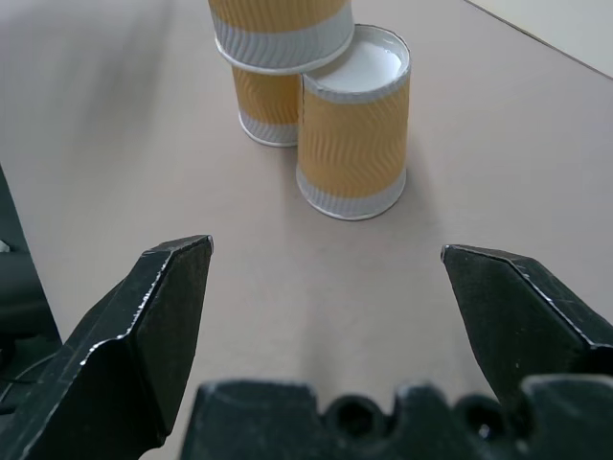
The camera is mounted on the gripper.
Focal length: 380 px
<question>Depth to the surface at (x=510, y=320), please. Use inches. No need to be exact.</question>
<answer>~3 inches</answer>
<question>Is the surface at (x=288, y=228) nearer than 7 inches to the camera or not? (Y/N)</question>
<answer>N</answer>
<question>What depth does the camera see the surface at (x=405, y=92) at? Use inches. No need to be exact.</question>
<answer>~7 inches</answer>
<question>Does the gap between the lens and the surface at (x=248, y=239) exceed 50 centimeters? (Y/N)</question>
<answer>N</answer>
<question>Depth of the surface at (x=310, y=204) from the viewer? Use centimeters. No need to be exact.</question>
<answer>~25 centimeters</answer>
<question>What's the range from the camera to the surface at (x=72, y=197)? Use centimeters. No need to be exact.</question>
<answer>~27 centimeters</answer>
